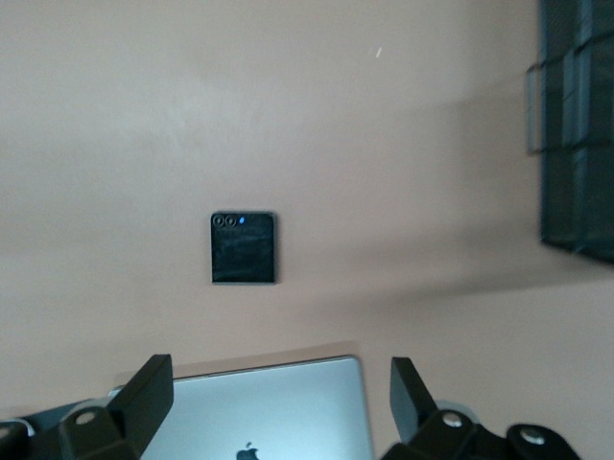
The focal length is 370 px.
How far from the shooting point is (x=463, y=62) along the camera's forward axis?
394 mm

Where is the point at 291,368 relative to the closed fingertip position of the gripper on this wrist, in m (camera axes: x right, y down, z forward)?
(-0.011, 0.101, 0.270)

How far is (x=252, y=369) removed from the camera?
0.44 meters

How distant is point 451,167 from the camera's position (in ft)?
1.34

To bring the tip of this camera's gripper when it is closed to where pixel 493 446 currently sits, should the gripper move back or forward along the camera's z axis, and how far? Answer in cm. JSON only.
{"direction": "back", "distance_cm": 6.3}

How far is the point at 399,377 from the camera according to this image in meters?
0.13

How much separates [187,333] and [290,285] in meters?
0.14

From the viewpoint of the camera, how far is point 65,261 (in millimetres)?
428

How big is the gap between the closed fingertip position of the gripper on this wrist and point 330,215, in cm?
26.9

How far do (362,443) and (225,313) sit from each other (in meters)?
0.23

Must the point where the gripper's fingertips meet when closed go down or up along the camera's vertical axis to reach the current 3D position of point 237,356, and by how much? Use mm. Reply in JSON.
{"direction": "down", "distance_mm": 90}

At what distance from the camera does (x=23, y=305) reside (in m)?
0.44

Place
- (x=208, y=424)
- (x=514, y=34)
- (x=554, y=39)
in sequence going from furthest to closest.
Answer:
(x=208, y=424) > (x=514, y=34) > (x=554, y=39)

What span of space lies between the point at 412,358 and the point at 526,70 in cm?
34.7

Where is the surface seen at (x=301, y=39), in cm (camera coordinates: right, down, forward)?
(-0.8, -20.4, 39.2)

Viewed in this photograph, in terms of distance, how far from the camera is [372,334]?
438mm

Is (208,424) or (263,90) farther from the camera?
(208,424)

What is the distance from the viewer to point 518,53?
391 millimetres

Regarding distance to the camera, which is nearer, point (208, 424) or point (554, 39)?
point (554, 39)

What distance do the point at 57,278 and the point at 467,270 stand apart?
0.48 m

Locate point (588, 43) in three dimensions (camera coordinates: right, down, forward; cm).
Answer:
(23.0, -15.5, 30.4)

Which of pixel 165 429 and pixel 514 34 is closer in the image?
pixel 514 34

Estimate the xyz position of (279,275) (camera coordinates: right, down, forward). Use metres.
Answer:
(-0.034, 0.051, 0.429)

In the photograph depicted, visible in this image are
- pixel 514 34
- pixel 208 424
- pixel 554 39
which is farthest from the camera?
pixel 208 424

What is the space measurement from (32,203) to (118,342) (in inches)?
7.41

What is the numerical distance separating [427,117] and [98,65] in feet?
1.18

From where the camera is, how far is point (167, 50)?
0.40 meters
